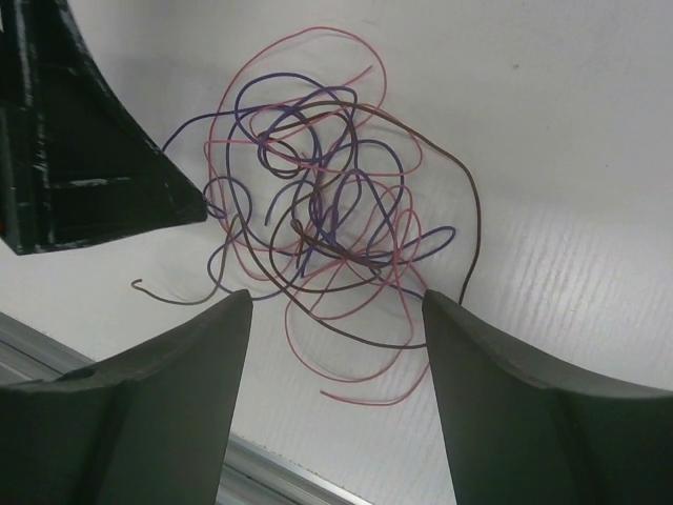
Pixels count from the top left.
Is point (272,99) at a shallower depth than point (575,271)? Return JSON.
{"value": false}
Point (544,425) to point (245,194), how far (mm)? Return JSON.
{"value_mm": 235}
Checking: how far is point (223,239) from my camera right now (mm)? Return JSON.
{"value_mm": 274}
